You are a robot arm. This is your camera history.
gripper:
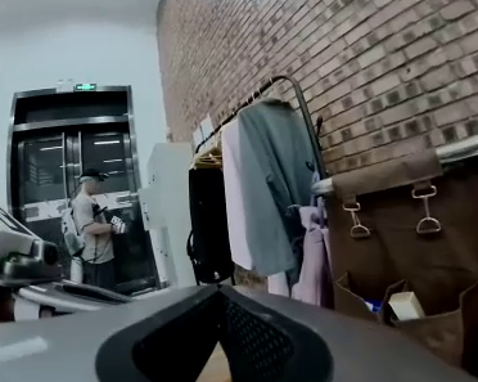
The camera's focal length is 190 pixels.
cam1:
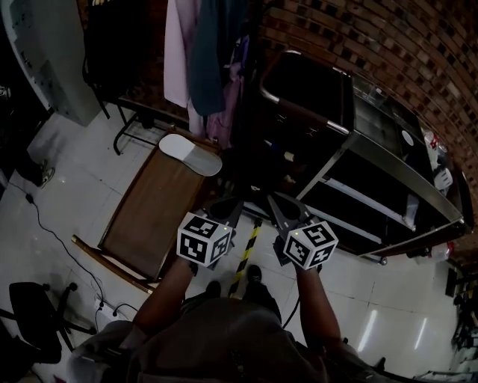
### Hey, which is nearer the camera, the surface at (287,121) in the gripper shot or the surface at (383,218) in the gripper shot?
Going with the surface at (383,218) in the gripper shot.

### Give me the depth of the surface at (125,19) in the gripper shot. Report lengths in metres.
That's 2.770 m.

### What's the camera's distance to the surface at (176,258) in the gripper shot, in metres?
That's 1.843 m.

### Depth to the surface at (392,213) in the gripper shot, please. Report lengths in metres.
I'd estimate 0.239 m.

